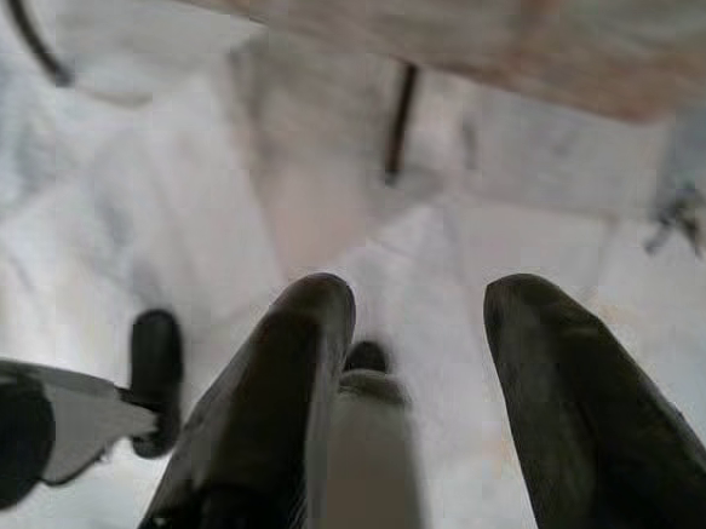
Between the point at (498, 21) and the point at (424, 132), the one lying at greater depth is the point at (424, 132).
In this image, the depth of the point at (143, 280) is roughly 674 millimeters.
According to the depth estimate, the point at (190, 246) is 673 millimeters from the camera.
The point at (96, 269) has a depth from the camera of 674 millimeters.
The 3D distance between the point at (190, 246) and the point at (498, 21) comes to 485 millimeters.
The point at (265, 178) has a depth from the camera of 673 millimeters.
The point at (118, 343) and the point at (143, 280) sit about 94 millimeters from each other.
